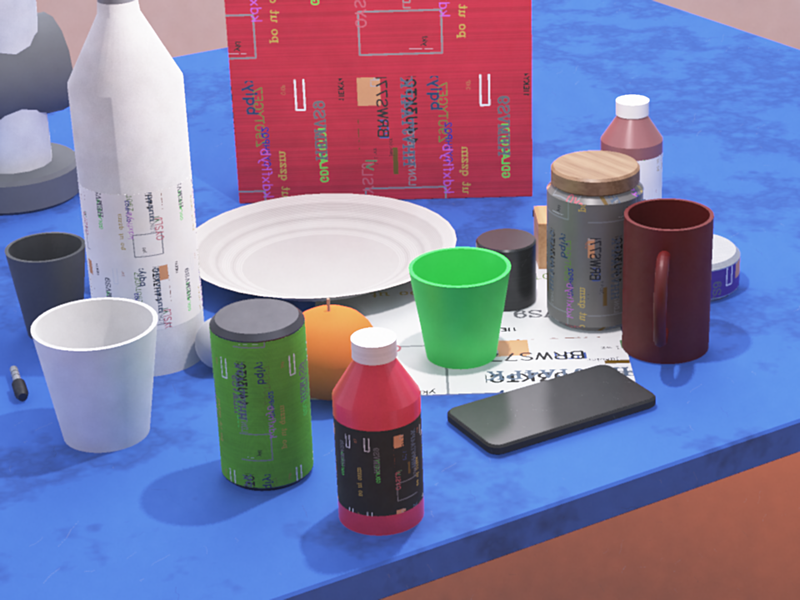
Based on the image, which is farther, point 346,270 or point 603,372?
point 346,270

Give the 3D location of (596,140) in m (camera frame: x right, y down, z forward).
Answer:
(0.208, -0.169, 1.920)

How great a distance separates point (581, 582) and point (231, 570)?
51.34 inches

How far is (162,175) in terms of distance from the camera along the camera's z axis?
1379 millimetres

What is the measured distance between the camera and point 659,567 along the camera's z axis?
2442mm

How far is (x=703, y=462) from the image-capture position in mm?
1300

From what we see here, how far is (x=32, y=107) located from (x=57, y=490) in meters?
0.60

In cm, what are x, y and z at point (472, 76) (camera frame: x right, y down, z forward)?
(6.9, -21.3, 172.5)

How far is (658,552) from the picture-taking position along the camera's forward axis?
2478 mm

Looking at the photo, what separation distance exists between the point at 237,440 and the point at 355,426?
0.11 meters

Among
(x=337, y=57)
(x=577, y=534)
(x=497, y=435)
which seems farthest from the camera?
(x=577, y=534)

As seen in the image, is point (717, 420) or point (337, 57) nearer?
point (717, 420)

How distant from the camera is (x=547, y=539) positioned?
4.089 feet

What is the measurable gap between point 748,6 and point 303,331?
2.69 m

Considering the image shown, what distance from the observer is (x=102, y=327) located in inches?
53.71

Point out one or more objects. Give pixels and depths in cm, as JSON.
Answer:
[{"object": "plug", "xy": [18, 385], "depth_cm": 140.9}]

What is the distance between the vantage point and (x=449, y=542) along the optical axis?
3.942 ft

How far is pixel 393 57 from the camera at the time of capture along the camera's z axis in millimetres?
1719
